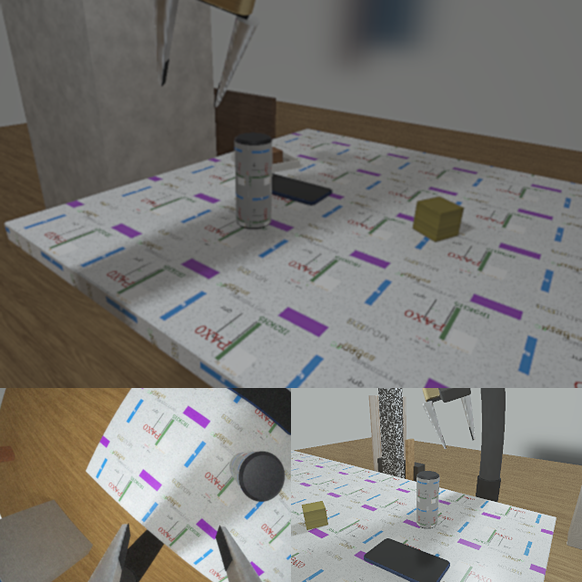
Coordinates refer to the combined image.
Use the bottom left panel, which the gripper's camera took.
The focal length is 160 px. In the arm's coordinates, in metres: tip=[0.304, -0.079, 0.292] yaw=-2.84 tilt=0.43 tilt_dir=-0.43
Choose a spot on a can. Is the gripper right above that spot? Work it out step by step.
Can: at (258, 475)
Spot straight below the gripper: (201, 483)
Error right in the picture ~ 0.069 m
Error up in the picture ~ 0.041 m
Picture right, in the arm's axes = (cos(yaw), sin(yaw)) = (cos(-2.84), sin(-2.84)) = (-0.955, -0.297)
Picture up, in the arm's axes = (-sin(yaw), cos(yaw)) = (0.297, -0.955)
Move = error right * picture right + error up * picture up = 0.069 * (-0.955, -0.297) + 0.041 * (0.297, -0.955) = (-0.054, -0.060) m
Target = tip + move = (0.304, -0.079) + (-0.054, -0.060) = (0.250, -0.139) m
Distance to move = sqrt((-0.054)**2 + (-0.060)**2) = 0.081 m
Lined up (within 0.02 m)? 0.081 >= 0.02, so no
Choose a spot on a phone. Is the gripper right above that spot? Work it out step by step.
Phone: at (267, 396)
Spot straight below the gripper: (201, 483)
Error right in the picture ~ 0.117 m
Error up in the picture ~ 0.173 m
Picture right, in the arm's axes = (cos(yaw), sin(yaw)) = (cos(-2.84), sin(-2.84)) = (-0.955, -0.297)
Picture up, in the arm's axes = (-sin(yaw), cos(yaw)) = (0.297, -0.955)
Move = error right * picture right + error up * picture up = 0.117 * (-0.955, -0.297) + 0.173 * (0.297, -0.955) = (-0.060, -0.200) m
Target = tip + move = (0.304, -0.079) + (-0.060, -0.200) = (0.244, -0.279) m
Distance to move = sqrt((-0.060)**2 + (-0.200)**2) = 0.209 m
Lined up (within 0.02 m)? 0.209 >= 0.02, so no
